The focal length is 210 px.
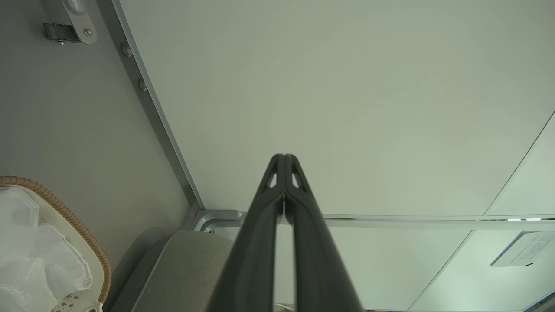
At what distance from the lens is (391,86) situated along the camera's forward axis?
539mm

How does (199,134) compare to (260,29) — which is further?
(199,134)

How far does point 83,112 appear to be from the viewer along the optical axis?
480mm

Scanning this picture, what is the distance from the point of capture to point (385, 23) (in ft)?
1.505

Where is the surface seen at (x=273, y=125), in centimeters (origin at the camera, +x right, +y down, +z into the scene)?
(-1.5, -7.4, 64.3)

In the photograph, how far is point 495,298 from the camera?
115.3cm

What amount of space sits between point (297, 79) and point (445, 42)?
1.125 feet

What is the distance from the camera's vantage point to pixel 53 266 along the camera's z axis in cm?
34.4

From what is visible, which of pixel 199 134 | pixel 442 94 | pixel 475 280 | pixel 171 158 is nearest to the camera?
pixel 442 94

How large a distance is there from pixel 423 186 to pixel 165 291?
843 millimetres

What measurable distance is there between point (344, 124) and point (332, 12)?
0.287 metres

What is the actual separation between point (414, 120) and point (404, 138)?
0.061 metres

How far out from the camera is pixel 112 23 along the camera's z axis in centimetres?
55.6

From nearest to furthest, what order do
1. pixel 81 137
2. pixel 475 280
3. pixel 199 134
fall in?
pixel 81 137, pixel 199 134, pixel 475 280

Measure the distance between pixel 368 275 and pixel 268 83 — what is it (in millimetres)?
1131

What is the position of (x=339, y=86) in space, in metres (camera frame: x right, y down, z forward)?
(0.158, -0.165, 0.552)

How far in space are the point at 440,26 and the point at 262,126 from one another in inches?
19.36

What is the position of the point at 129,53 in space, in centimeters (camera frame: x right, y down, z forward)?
(-42.9, -27.7, 59.2)

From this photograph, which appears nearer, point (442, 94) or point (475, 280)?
point (442, 94)

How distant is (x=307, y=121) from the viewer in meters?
0.623

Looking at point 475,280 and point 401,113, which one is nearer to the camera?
point 401,113

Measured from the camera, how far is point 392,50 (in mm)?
489

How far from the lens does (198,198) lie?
878 millimetres
